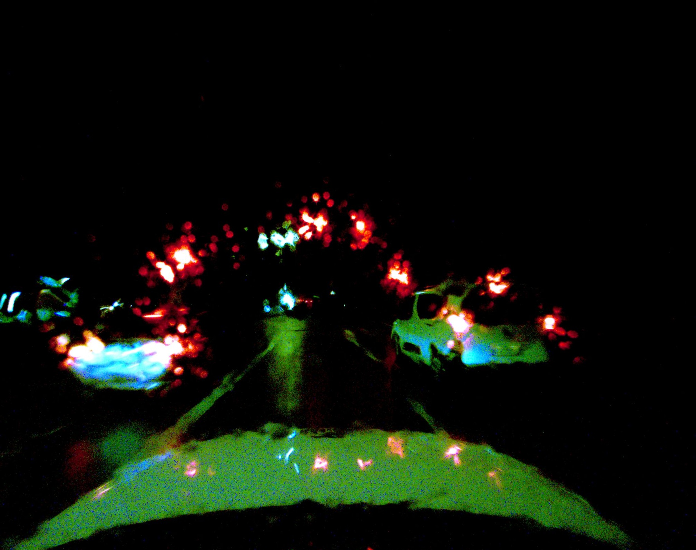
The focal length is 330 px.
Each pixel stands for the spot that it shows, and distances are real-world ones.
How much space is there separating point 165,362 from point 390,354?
19.7 ft

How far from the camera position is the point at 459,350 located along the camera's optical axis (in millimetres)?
5306

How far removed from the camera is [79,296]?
142 ft

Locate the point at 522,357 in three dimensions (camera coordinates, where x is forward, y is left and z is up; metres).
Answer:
(5.33, -2.68, -1.27)

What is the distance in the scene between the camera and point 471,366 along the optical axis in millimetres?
5249

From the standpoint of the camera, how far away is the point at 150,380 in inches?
185

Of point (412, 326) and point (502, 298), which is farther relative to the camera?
point (412, 326)

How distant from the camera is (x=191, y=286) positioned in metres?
12.0

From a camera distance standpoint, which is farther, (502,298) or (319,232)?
(319,232)

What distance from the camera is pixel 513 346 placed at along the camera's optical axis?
535 centimetres

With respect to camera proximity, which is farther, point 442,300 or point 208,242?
point 208,242

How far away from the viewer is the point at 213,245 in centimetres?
1248

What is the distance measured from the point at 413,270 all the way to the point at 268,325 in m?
15.2

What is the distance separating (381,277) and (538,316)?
38.4m

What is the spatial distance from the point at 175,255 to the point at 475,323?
31456 millimetres

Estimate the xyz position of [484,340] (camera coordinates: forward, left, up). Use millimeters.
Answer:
(5315, -2100, -1006)

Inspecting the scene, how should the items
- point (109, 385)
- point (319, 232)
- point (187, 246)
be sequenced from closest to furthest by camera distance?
point (109, 385) < point (187, 246) < point (319, 232)

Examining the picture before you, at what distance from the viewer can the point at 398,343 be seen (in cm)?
874

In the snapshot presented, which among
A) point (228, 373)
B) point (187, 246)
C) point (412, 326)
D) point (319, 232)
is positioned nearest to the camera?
point (228, 373)

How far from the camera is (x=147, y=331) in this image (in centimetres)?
480

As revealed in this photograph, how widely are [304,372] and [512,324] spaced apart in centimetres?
417

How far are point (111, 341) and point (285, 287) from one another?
119ft

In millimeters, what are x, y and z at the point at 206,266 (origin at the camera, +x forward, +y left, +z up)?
(12359, 5381, 323)
